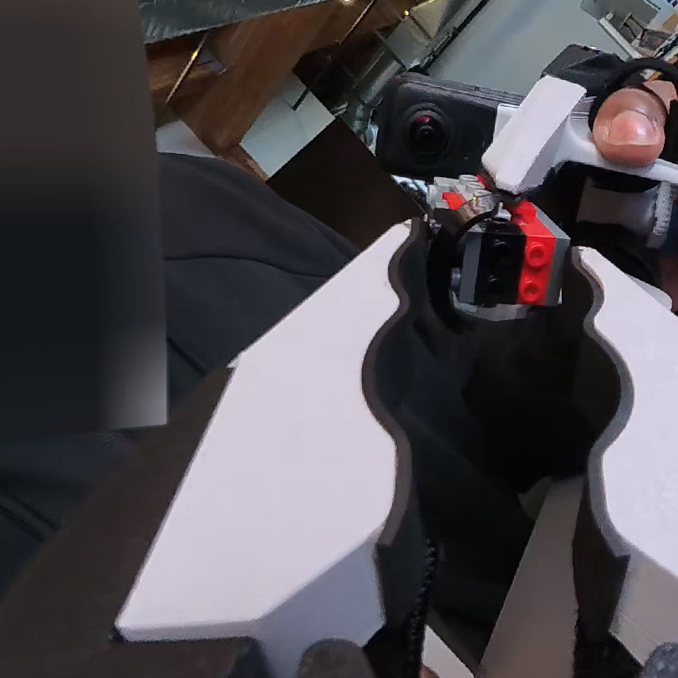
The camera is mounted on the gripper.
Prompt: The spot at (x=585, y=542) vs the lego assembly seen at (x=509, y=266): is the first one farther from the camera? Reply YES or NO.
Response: NO

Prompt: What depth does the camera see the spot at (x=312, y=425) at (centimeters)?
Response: 8.9 centimeters, roughly.

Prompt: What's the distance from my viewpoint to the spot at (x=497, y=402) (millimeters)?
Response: Depth: 416 millimeters.

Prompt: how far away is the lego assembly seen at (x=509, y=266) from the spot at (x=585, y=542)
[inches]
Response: Roughly 2.9 inches in a straight line.

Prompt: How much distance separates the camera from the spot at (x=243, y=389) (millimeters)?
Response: I'd estimate 97 millimeters.

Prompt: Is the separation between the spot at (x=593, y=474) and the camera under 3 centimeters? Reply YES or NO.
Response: NO

